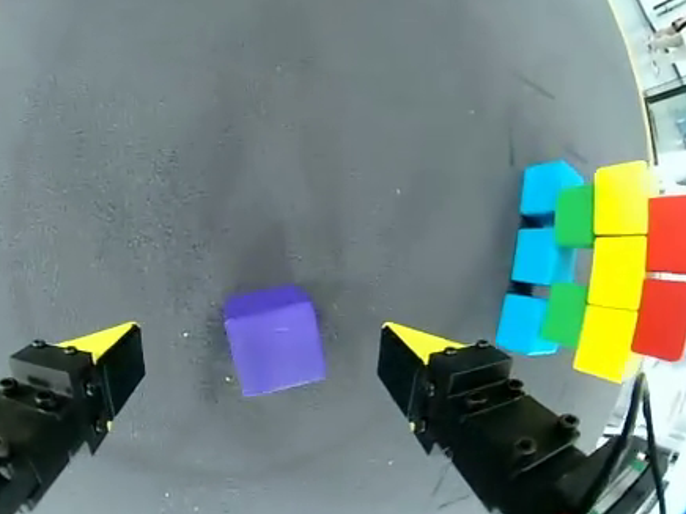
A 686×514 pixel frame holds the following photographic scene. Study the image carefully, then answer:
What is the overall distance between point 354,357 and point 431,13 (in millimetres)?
185

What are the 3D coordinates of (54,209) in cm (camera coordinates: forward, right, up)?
(9.6, -11.5, 1.6)

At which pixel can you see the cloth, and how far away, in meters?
[263, 84], 0.121 meters

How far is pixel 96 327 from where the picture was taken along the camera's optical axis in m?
0.107

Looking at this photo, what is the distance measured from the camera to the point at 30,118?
0.087m

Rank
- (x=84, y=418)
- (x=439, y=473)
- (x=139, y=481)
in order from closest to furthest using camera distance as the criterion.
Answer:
1. (x=84, y=418)
2. (x=139, y=481)
3. (x=439, y=473)

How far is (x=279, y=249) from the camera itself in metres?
0.129

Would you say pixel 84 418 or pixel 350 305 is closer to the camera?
pixel 84 418

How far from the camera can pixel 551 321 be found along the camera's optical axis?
14.3 centimetres

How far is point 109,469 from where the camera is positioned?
0.366ft

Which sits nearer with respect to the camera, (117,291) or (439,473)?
(117,291)

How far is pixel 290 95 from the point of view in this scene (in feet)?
0.410

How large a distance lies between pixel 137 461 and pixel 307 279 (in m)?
0.124

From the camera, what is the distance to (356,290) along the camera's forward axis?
0.463 ft

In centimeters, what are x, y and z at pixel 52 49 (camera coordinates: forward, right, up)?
(8.5, -12.9, 9.3)

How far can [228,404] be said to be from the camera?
5.04 inches

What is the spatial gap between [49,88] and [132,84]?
0.143 feet

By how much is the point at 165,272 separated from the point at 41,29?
141 mm
